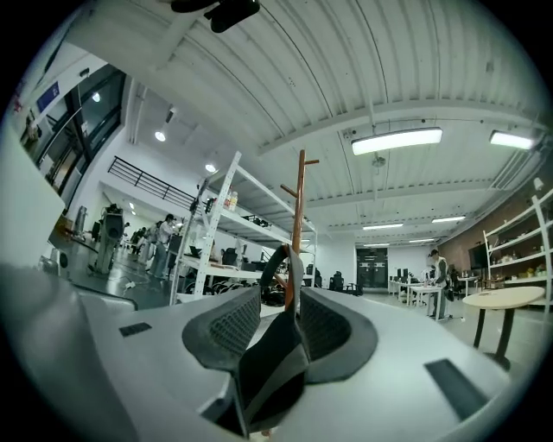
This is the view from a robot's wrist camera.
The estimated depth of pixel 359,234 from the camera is 470.0 cm.
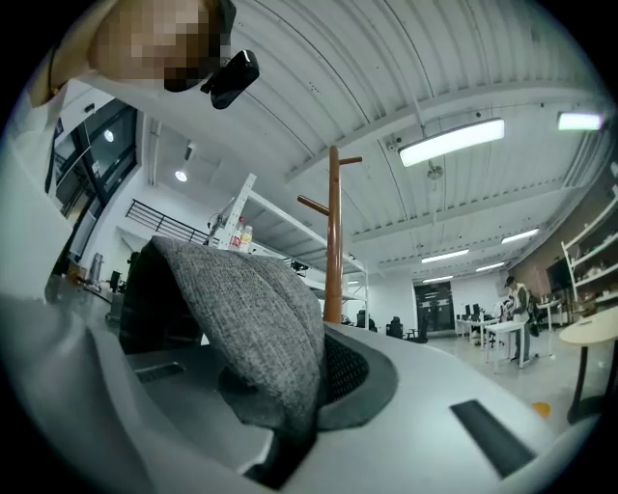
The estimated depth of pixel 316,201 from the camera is 234.0 cm.
